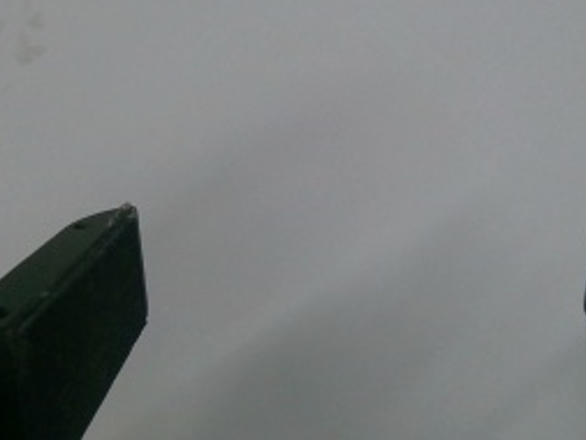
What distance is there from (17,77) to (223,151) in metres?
0.102

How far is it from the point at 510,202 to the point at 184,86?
0.412 ft

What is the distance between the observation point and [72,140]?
187mm

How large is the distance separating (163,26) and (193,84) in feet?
0.132

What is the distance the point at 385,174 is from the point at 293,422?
0.261 feet

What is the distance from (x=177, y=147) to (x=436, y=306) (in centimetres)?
10.3

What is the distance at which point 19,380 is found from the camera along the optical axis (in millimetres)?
63

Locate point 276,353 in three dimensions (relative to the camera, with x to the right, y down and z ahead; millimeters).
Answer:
(-4, 36, 138)

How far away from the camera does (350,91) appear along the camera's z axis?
0.598 ft

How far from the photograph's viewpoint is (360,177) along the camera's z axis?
163 millimetres

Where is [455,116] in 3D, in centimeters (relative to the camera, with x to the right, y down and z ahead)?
(5.6, -3.6, 17.0)

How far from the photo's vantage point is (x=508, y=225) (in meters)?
0.148

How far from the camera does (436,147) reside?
165 mm

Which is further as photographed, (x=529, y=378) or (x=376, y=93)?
(x=376, y=93)

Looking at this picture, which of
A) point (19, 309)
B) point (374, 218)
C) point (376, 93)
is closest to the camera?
point (19, 309)

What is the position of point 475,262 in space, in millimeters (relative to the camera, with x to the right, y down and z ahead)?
(53, 12, 143)

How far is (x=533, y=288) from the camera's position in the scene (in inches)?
5.42

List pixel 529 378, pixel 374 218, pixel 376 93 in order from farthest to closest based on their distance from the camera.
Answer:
pixel 376 93 > pixel 374 218 > pixel 529 378

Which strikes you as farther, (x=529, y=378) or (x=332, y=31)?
(x=332, y=31)

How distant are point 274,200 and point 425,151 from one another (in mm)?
52

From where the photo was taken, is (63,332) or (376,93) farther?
(376,93)

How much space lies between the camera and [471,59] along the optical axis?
182 mm

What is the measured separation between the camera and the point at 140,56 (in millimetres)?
206
